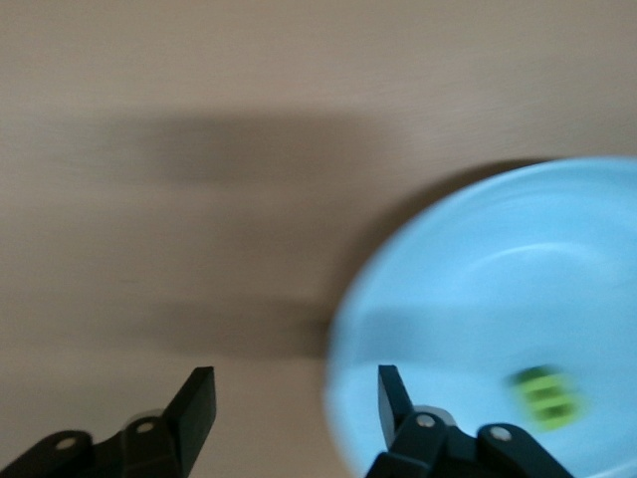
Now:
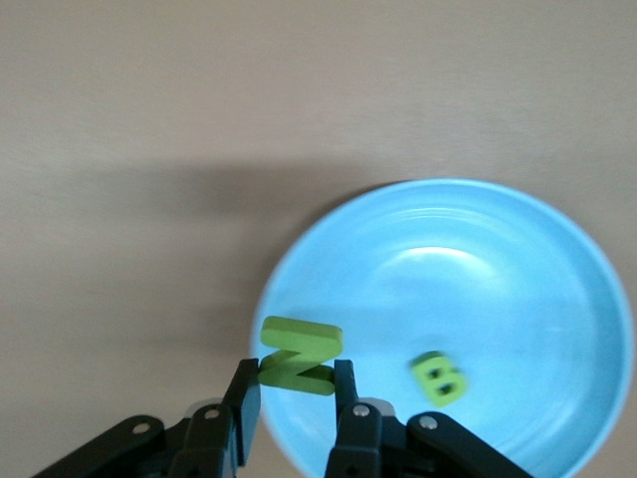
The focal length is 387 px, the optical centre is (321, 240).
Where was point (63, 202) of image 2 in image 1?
[96, 174]
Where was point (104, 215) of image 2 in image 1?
[146, 191]
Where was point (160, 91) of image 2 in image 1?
[221, 33]
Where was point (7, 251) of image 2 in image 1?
[30, 231]
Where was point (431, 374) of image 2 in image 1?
[538, 394]
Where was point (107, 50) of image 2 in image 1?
out of view
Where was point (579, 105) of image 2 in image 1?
out of view
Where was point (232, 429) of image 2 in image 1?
on the gripper
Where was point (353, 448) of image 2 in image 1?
on the gripper
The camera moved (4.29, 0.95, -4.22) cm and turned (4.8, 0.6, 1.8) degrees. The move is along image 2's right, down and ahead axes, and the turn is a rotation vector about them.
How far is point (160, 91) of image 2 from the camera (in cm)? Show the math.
Same point in image 1: (221, 33)
Lens distortion: small
Corrected for the turn = (221, 33) rotated by (-4.8, -0.6, -1.8) degrees = (215, 76)
Disparity in x = 215 - 160 = 55 px
Pixels from centre = 215 - 321 = -106 px
Depth = (focal length * move right - pixels from centre * move ahead) / disparity = (387 * 4.29 - (-106) * (-4.22)) / 55 = (1660.23 - 447.32) / 55 = 1212.91 / 55 = 22.1 cm
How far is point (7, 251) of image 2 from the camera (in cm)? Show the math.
Same point in image 1: (30, 231)
Lens distortion: small
Corrected for the turn = (30, 231) rotated by (-4.8, -0.6, -1.8) degrees = (23, 273)
Disparity in y = 273 - 251 = 22 px
Pixels from centre = 273 - 240 = 33 px
Depth = (focal length * move down - pixels from centre * move ahead) / disparity = (387 * 0.95 - 33 * (-4.22)) / 22 = (367.65 - (-139.26)) / 22 = 506.91 / 22 = 23.0 cm
